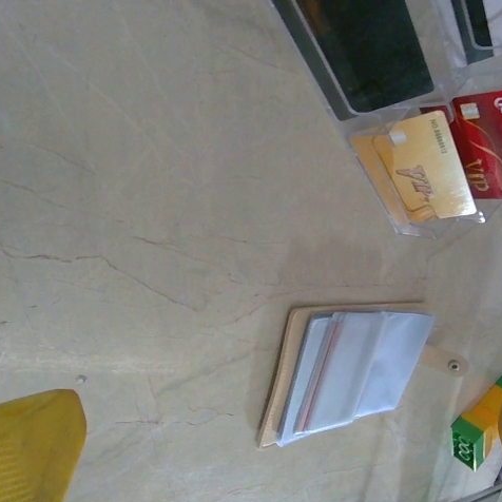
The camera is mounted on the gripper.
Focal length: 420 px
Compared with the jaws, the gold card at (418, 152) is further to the right in the image.
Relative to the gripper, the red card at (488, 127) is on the right.
